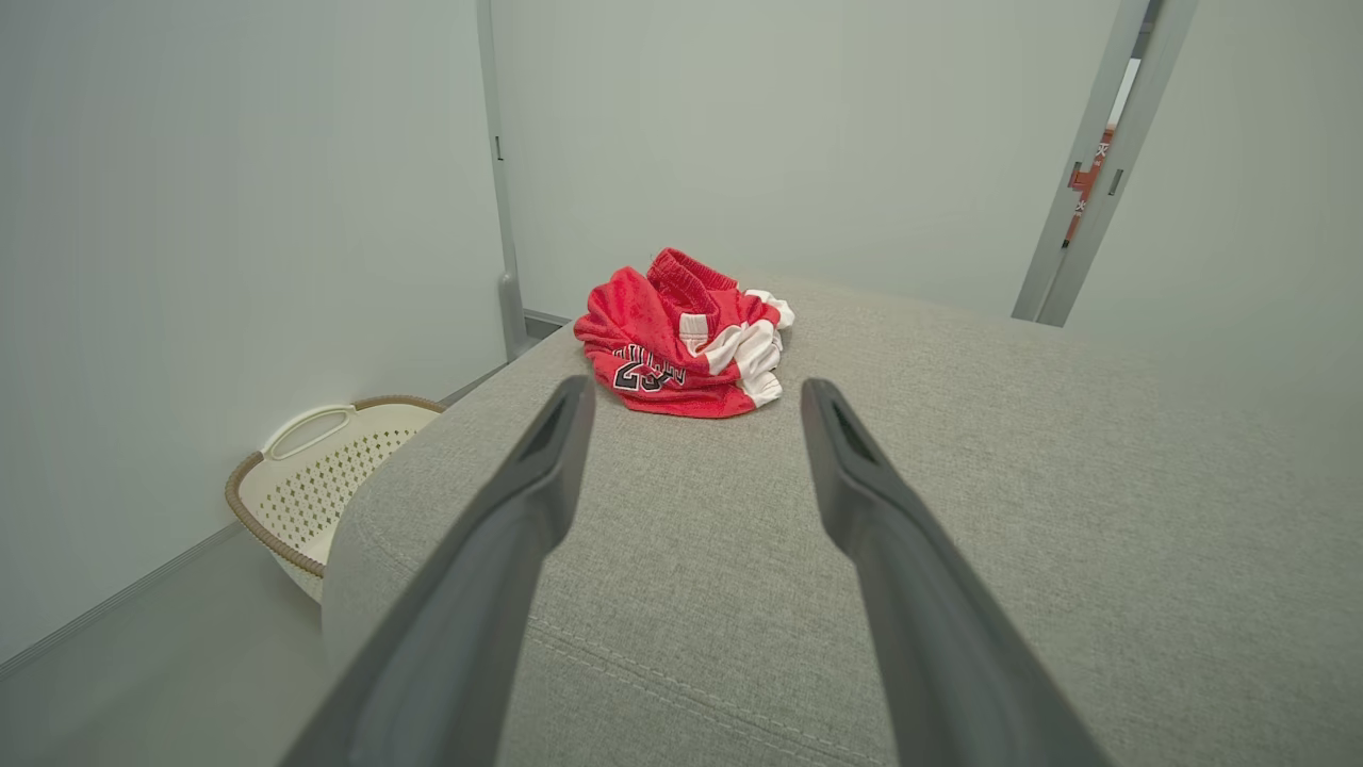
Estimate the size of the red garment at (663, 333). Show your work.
Physical span ≈ 16.6 cm
Opposite edges: (589, 299), (780, 388)
Span in pixels = √((780 − 589)² + (388 − 299)²) = 211 px
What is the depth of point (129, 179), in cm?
45.7
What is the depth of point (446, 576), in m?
0.06
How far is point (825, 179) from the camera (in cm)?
84.2
